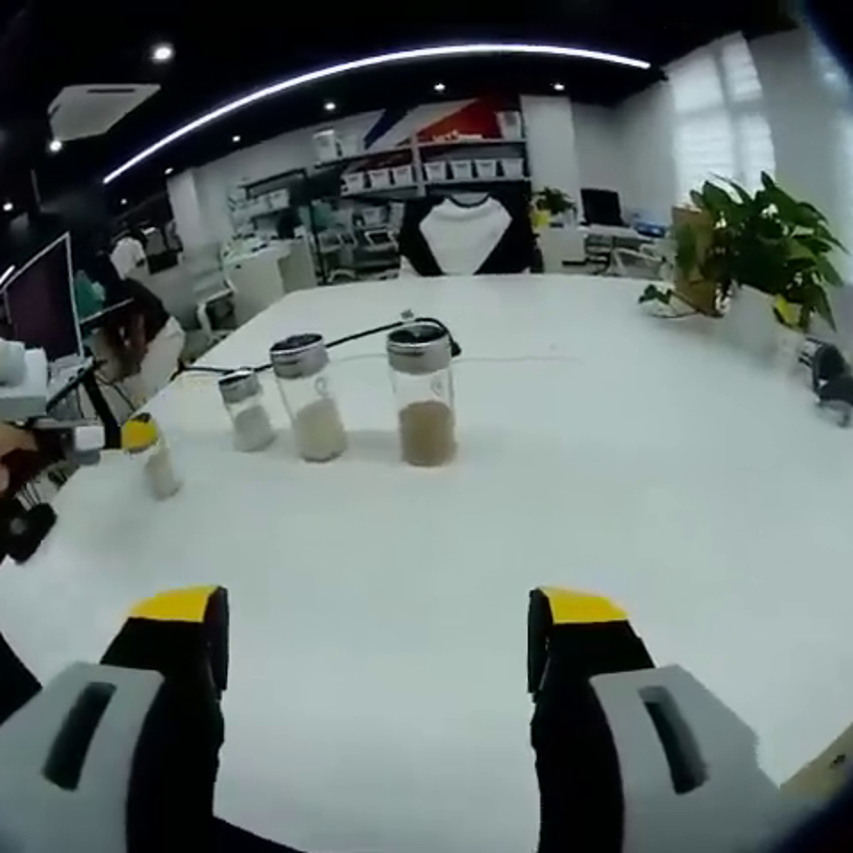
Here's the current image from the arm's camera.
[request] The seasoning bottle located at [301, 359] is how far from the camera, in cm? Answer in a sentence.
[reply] From the viewpoint of this photo, the seasoning bottle located at [301, 359] is 33.0 centimetres away.
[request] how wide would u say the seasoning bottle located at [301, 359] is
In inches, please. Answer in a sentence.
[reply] The seasoning bottle located at [301, 359] has a width of 1.9 inches.
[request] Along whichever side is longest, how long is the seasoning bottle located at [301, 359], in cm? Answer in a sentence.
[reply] The overall length of the seasoning bottle located at [301, 359] works out to 13.0 centimetres.
